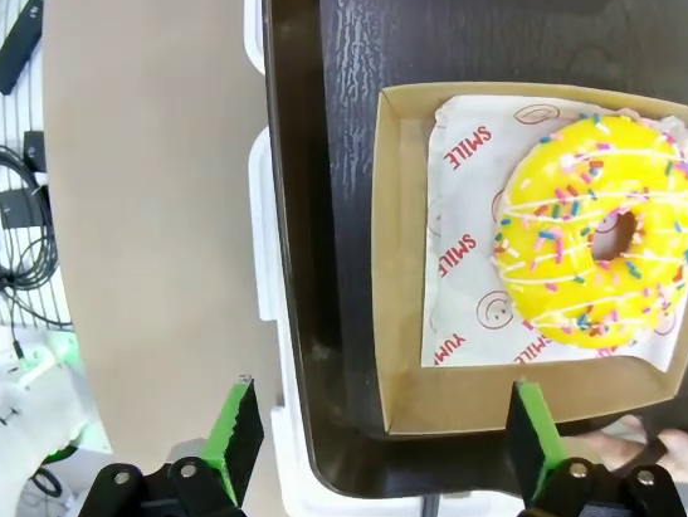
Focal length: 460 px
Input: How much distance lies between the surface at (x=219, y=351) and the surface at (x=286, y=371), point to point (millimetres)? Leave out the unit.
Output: 75
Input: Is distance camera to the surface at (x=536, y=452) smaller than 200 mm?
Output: Yes
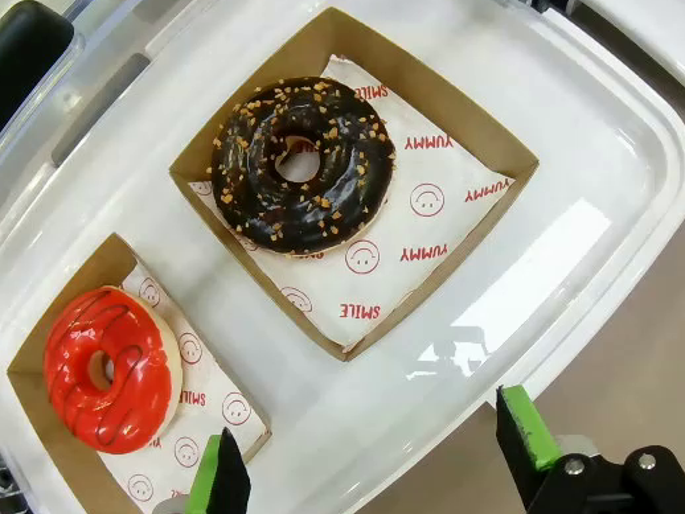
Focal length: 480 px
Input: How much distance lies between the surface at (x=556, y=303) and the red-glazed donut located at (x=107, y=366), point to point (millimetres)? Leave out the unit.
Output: 240
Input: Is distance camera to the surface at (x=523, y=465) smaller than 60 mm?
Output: No
